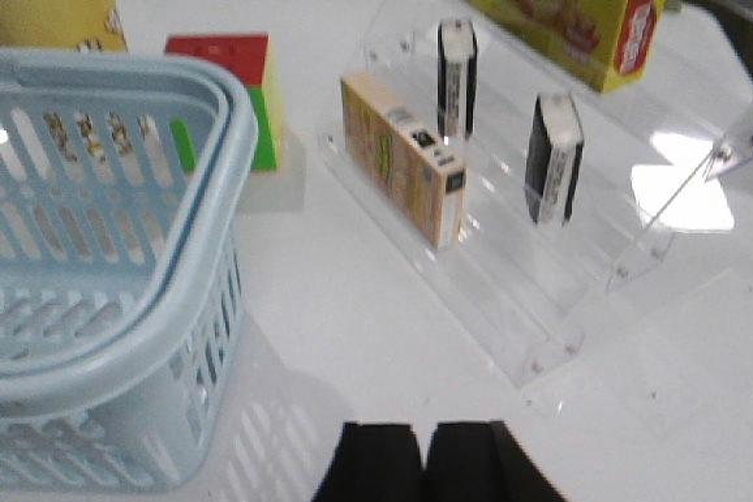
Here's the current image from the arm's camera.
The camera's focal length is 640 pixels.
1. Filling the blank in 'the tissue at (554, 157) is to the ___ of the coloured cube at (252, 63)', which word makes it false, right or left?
left
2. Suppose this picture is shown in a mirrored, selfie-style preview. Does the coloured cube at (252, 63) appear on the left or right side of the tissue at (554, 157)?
right
